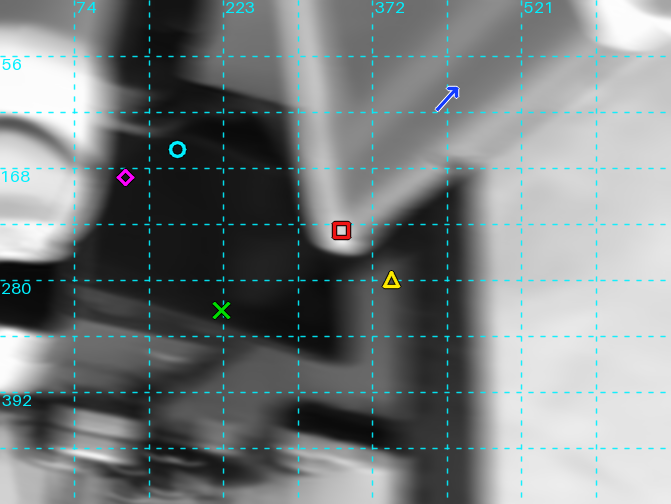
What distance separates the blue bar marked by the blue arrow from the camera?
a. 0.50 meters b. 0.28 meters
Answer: a
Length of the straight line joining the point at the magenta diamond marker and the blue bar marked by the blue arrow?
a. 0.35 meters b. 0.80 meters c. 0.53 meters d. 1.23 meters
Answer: b
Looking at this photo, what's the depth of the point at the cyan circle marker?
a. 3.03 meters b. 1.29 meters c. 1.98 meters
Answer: b
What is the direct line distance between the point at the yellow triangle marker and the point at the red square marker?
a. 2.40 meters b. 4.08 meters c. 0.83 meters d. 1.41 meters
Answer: c
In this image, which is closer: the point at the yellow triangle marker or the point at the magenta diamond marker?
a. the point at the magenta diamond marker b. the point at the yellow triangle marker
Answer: a
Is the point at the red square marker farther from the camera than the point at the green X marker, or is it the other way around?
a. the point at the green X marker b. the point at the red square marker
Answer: a
